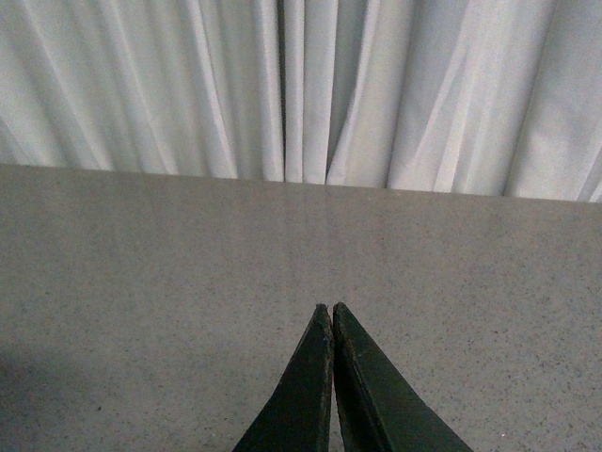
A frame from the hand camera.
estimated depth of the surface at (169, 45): 59 cm
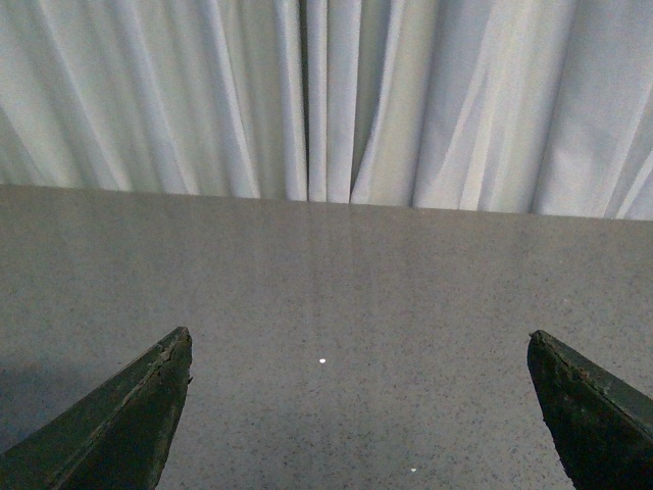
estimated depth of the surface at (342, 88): 57 cm
